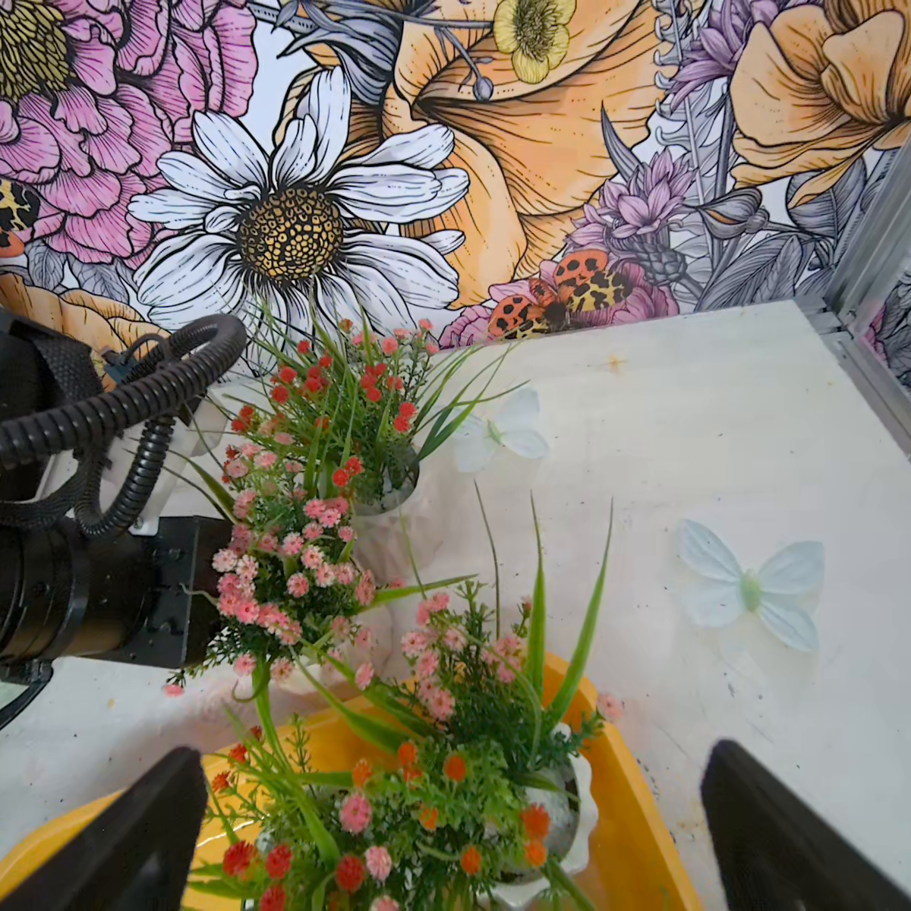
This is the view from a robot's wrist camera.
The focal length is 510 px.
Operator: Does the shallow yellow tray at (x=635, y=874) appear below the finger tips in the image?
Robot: Yes.
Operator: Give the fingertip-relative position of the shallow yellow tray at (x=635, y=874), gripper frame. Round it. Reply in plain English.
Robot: Relative to the jaws and in their own frame, the shallow yellow tray is 10 centimetres right, 20 centimetres down and 9 centimetres forward.
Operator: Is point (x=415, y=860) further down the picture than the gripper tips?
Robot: Yes.
